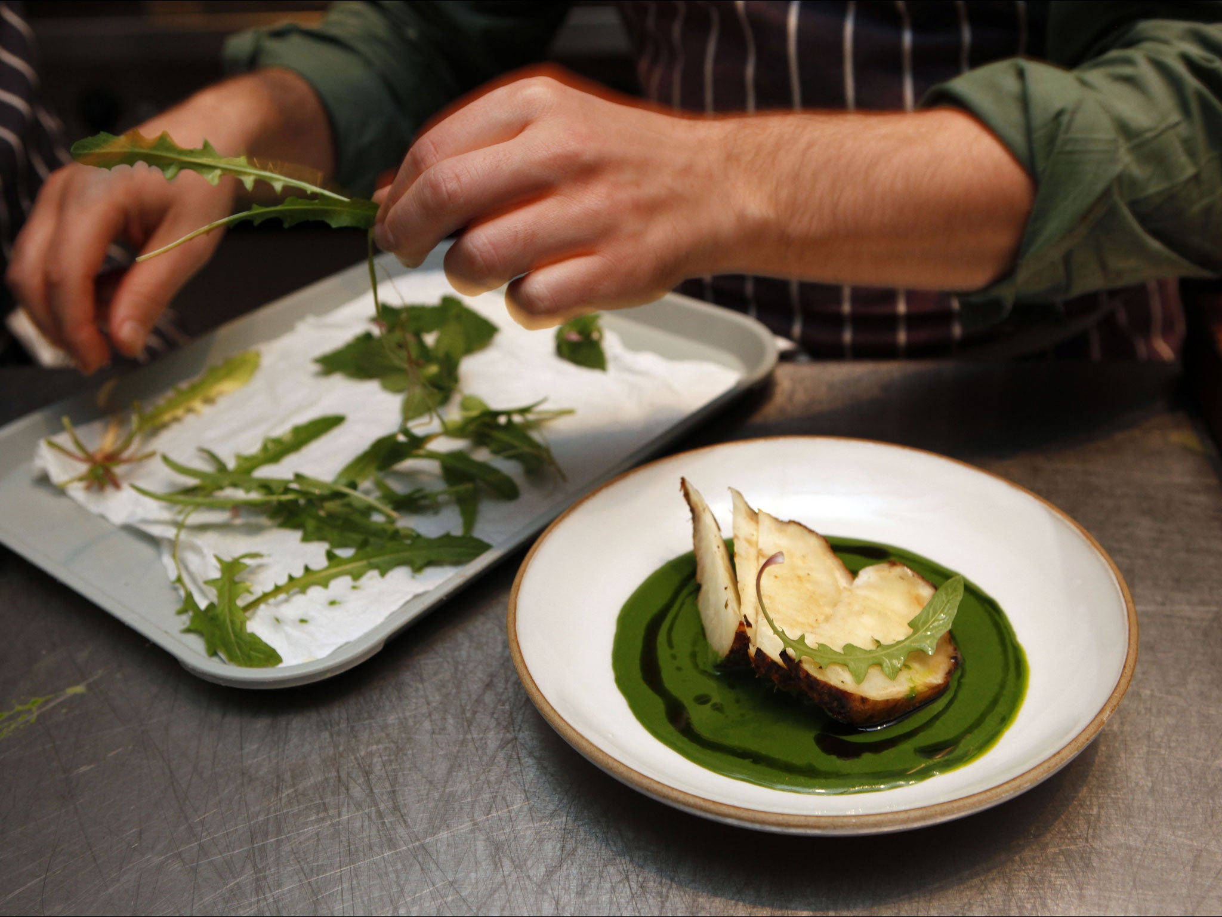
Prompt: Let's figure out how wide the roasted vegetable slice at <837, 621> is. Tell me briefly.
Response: Probably around 0.062 meters.

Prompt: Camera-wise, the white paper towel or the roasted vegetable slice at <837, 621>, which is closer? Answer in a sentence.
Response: The roasted vegetable slice is the nearer one.

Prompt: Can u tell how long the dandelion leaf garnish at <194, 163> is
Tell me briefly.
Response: Around 0.106 meters long.

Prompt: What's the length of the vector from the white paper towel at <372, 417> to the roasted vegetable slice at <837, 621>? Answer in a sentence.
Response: I get 0.307 meters.

